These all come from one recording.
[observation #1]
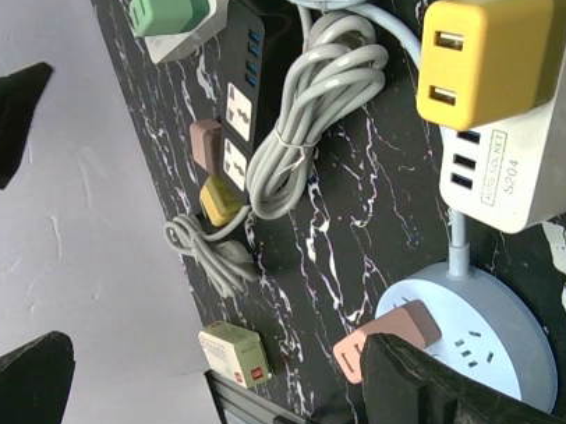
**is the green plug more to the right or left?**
left

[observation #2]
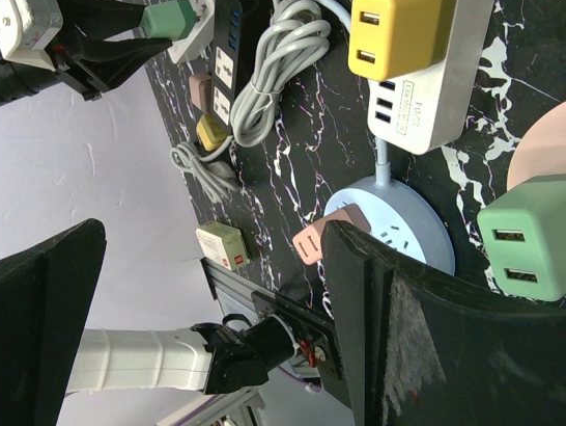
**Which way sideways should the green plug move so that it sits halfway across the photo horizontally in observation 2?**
right

